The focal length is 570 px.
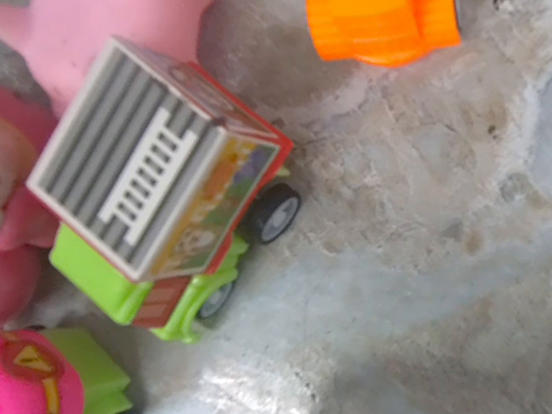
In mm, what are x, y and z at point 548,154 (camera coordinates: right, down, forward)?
(55, -10, 107)

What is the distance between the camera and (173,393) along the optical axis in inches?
5.64

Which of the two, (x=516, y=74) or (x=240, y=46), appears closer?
(x=516, y=74)

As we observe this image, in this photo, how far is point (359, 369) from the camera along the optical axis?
124 millimetres

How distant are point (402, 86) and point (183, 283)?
5.8cm

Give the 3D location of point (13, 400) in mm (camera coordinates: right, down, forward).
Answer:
(-44, 33, 118)

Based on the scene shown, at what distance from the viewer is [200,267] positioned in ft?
0.39

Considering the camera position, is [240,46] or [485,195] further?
[240,46]

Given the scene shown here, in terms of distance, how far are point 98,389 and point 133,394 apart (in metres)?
0.01

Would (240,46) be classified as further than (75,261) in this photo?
Yes

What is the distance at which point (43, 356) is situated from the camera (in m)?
0.13

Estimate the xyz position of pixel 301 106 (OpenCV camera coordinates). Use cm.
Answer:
(0.7, -2.1, 13.1)

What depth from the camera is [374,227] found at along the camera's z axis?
0.12 meters

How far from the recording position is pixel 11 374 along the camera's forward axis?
121 mm

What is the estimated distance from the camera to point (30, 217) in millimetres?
129

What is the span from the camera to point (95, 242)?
10.6 centimetres

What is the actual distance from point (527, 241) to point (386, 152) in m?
0.04

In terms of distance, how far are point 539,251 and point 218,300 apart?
0.230ft

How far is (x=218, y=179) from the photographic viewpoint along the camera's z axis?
10.2 cm

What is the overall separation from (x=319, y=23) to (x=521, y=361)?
0.07 metres

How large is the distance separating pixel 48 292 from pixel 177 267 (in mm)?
59
